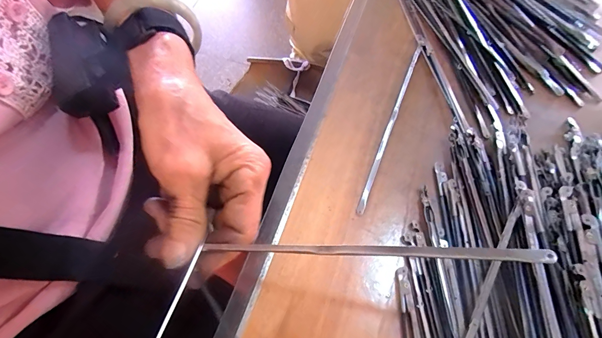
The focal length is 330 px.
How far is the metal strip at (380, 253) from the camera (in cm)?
15.6
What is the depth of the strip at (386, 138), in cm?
26.8
